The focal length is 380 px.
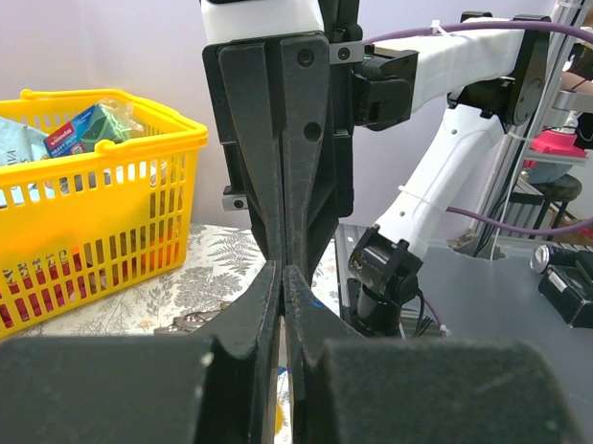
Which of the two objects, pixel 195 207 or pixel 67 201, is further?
pixel 195 207

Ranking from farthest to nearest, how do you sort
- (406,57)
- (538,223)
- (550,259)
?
(538,223) → (550,259) → (406,57)

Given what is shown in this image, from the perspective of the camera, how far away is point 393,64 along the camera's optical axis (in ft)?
0.969

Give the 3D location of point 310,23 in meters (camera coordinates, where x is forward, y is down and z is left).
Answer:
(0.168, -0.089, -0.006)

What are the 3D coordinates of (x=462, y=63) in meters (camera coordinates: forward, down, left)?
(0.368, -0.154, -0.161)

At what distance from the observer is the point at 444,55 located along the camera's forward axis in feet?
1.133

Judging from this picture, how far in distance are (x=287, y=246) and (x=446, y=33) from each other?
32.1 centimetres

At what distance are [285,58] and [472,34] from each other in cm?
29.5

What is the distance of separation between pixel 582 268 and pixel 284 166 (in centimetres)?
69.5

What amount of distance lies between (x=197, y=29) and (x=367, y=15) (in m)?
0.290

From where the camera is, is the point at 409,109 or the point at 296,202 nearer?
the point at 296,202

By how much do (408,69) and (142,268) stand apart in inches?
18.31

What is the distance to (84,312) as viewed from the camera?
51.9 cm

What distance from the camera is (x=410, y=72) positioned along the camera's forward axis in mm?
310

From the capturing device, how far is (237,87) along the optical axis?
171 millimetres

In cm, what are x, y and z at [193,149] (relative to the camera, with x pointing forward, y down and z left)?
(52.8, -10.2, 14.7)

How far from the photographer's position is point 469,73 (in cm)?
38.3

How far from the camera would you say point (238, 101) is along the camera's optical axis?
0.172 metres

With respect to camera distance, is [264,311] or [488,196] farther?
[488,196]

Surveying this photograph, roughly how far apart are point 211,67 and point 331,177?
8.2 cm

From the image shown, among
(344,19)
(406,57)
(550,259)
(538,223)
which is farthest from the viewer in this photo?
(538,223)

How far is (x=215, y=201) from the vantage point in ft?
2.602

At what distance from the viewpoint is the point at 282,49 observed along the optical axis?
16.6 cm
